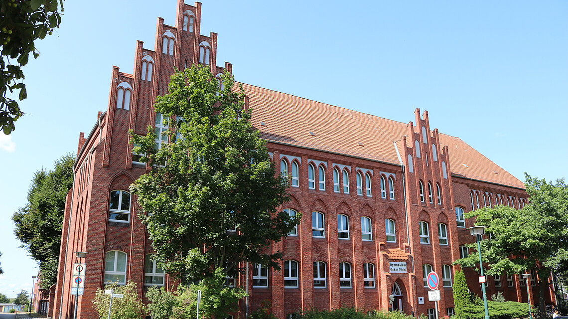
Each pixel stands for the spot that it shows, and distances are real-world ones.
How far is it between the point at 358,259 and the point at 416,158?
917 cm

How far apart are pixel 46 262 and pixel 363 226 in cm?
2389

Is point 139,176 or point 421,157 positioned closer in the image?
point 139,176

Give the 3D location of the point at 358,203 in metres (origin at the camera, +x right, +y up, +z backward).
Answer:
(4.83, -2.86, -28.34)

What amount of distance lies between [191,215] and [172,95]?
220 inches

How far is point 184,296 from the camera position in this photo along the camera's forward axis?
1694cm

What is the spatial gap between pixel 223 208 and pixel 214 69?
10279mm

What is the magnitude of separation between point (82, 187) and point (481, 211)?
25979 millimetres

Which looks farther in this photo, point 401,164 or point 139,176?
point 401,164

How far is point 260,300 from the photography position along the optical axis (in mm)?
23094

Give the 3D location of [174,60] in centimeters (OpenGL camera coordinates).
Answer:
(-593, 539, -2370)

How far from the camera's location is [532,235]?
2652 cm

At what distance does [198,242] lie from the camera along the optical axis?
17.7 metres

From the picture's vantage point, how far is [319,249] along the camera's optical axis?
1021 inches

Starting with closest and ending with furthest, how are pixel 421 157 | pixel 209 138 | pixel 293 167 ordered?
pixel 209 138 < pixel 293 167 < pixel 421 157

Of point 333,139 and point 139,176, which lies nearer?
point 139,176

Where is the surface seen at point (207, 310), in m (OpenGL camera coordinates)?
(-2.89, -5.67, -16.41)

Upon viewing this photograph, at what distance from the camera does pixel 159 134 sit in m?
22.5

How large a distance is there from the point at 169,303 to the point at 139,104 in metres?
10.2

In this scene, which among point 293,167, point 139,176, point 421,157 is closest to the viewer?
point 139,176

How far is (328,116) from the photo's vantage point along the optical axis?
33.5 meters

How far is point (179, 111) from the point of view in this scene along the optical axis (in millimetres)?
19203

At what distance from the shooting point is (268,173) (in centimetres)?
1841
